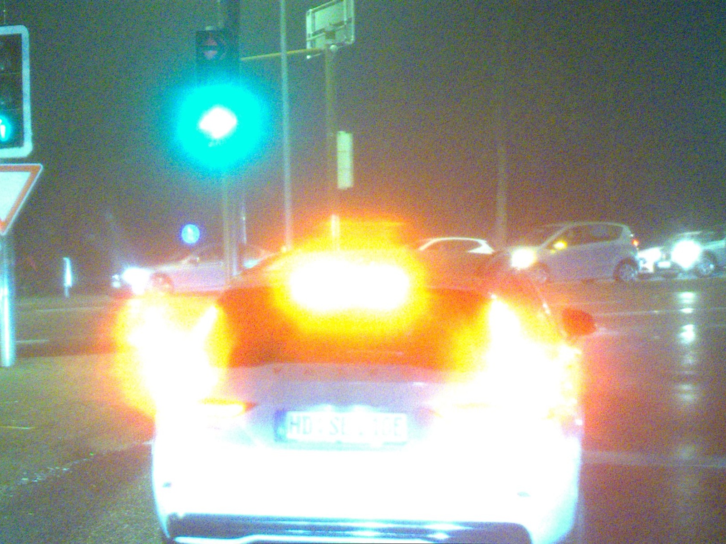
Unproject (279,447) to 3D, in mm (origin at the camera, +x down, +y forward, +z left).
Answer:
(668, 5946, 321)

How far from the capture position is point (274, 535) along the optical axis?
19.3ft

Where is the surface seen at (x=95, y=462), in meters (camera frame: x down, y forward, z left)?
(1.26, 10.34, 1.77)

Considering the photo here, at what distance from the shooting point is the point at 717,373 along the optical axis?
16149 mm

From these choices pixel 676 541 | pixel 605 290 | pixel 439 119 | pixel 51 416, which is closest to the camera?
pixel 676 541

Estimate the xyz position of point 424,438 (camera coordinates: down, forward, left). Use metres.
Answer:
(0.63, 5.94, -0.24)

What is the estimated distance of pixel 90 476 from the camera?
32.5ft

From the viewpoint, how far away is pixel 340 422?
19.8 feet

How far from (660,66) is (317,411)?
63.4 m

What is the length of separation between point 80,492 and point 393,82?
56436 millimetres

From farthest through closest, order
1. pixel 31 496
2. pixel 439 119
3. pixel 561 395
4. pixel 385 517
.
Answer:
1. pixel 439 119
2. pixel 31 496
3. pixel 561 395
4. pixel 385 517

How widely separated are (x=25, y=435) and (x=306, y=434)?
5.40 meters

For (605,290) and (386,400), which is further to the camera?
(605,290)

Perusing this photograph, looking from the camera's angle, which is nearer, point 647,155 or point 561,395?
point 561,395

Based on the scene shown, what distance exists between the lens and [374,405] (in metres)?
5.96

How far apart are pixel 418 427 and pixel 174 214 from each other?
45763 millimetres

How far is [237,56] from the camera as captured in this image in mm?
37650

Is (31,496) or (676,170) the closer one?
(31,496)

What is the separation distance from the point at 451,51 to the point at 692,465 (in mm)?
41589

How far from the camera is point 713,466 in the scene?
33.8ft

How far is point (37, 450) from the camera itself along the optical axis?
10086mm

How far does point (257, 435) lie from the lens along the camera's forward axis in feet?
19.8

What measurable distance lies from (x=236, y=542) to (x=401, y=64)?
194 feet
